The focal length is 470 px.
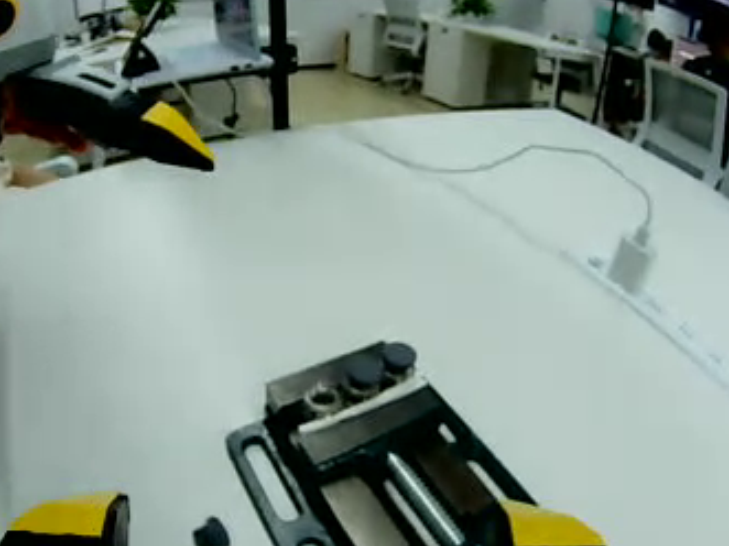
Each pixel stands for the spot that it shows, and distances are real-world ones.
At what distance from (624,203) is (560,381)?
0.436 m

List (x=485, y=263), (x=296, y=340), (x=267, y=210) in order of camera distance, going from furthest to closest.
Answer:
(x=267, y=210) > (x=485, y=263) > (x=296, y=340)

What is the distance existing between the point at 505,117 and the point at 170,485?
92.9 centimetres

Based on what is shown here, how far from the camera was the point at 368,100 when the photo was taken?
3.898m

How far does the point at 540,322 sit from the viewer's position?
0.384 metres

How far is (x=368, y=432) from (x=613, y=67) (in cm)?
447.8

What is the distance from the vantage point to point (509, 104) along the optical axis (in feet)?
13.668

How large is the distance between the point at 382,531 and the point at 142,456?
0.483ft

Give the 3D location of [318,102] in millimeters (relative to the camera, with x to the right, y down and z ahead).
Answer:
(-352, -1414, 3684)

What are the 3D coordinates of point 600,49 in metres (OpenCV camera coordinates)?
(2.205, -1.992, 3.518)

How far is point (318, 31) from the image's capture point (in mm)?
4528

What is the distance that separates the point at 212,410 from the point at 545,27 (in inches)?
258.24

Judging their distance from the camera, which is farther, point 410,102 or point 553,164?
point 410,102

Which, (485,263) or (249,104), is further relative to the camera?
(249,104)

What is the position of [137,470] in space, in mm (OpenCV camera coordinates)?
(-129, 116, 231)

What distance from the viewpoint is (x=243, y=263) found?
416 mm

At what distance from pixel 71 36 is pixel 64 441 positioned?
352.0 cm

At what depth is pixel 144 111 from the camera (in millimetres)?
219

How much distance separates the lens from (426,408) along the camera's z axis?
0.241 m

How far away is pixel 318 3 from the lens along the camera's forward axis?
4336 millimetres

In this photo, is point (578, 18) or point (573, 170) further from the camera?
point (578, 18)

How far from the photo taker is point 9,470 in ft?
0.679

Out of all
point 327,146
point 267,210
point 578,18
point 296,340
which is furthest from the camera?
point 578,18
